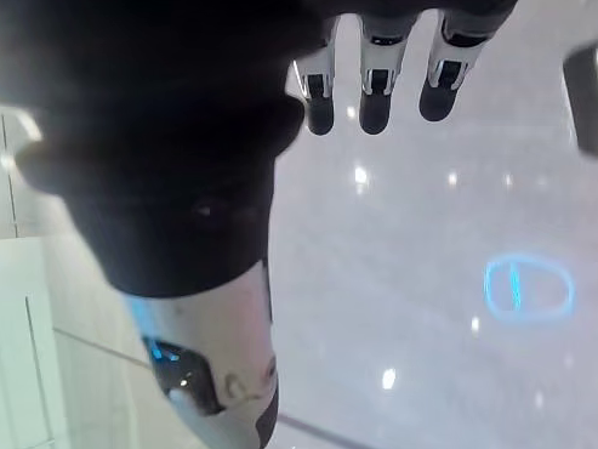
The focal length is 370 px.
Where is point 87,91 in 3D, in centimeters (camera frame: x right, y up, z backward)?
(-2.7, 1.7, -4.9)

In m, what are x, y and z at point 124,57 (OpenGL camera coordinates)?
(-0.021, 0.021, -0.046)

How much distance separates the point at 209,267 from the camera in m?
0.075

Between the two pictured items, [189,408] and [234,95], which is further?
[189,408]

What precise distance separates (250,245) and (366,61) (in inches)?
3.93

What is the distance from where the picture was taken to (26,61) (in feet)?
0.155

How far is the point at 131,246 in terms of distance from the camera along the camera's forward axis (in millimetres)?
67

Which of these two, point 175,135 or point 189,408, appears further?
point 189,408

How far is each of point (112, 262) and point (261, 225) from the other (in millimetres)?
29

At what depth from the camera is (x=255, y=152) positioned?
0.203 feet

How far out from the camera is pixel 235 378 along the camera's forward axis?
0.091 m

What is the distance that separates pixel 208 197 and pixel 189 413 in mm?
61

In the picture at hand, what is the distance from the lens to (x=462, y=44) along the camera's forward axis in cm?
11.3

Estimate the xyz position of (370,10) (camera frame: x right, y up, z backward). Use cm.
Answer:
(1.4, 4.1, -6.8)

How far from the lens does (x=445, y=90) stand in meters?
0.147

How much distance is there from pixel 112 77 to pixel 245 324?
58 mm

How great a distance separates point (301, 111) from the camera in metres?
0.066

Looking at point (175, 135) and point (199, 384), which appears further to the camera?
point (199, 384)

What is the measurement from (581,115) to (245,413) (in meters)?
0.238

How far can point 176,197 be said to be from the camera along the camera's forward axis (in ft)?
0.202

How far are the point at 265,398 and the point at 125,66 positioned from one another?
0.089 m
